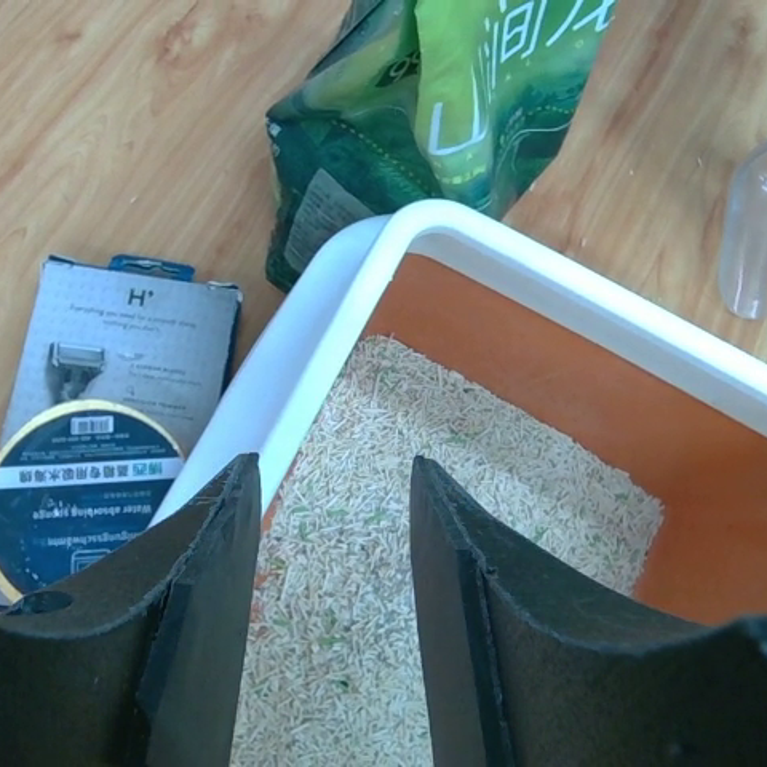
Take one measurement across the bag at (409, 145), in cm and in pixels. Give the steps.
Physical span ≈ 16.1 cm
Edge pixels: (272, 145), (560, 145)
Span in pixels = 560 − 272 = 288 px
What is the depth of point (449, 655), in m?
0.093
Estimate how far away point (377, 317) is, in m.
0.388
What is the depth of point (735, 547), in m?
0.352
